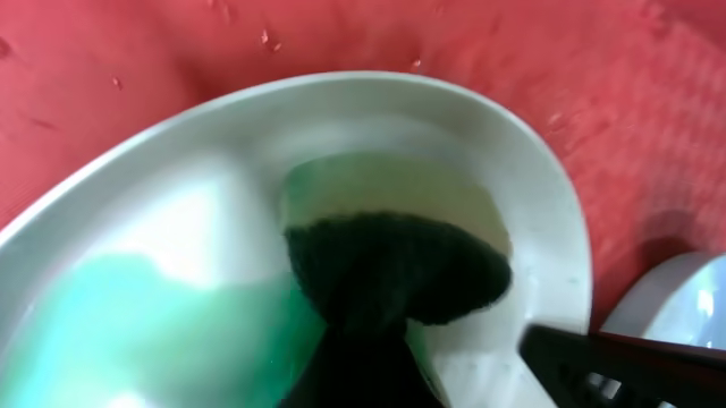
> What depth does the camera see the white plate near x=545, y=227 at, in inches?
4.9 in
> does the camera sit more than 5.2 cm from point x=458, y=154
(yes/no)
Yes
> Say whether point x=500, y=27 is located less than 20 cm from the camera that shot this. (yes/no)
Yes
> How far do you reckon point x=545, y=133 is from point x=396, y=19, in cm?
7.4 cm
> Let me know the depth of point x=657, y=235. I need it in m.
0.201 m
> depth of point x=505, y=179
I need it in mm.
115 mm
